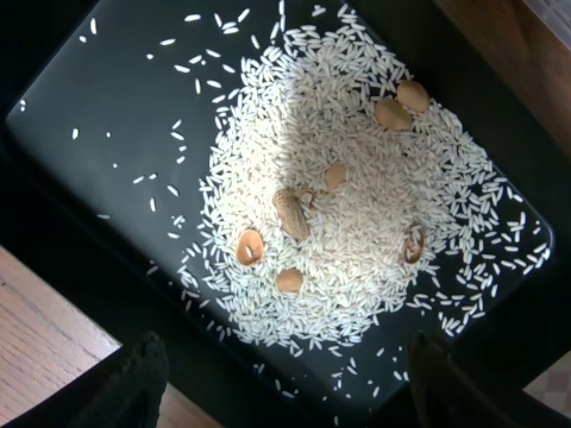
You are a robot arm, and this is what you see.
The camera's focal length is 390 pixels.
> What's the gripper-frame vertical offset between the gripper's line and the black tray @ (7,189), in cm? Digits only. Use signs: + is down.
-0.4
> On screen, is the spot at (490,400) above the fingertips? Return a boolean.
False
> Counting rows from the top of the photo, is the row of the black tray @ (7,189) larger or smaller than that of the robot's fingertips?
Smaller
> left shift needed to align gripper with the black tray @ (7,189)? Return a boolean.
True
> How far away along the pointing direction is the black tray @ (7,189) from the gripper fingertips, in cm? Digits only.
9.5
